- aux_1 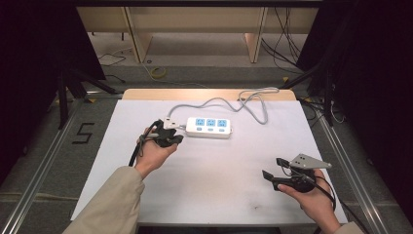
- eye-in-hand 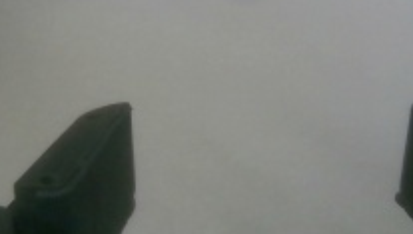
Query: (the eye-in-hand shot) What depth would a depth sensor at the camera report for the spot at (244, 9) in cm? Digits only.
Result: 26.8
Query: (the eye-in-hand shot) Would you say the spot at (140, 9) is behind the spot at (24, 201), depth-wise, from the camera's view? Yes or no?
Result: yes
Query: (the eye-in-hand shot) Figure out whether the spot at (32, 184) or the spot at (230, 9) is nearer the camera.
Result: spot at (32, 184)
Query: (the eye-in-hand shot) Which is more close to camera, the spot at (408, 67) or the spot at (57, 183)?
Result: spot at (57, 183)
